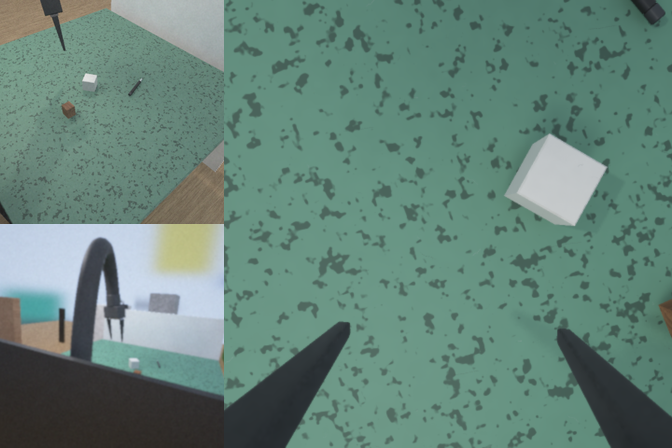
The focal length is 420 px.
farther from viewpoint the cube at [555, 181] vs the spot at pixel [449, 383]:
The spot at pixel [449, 383].
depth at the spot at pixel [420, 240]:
0.301 meters.
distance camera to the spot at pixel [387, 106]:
0.297 meters.
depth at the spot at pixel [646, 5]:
0.296 meters.
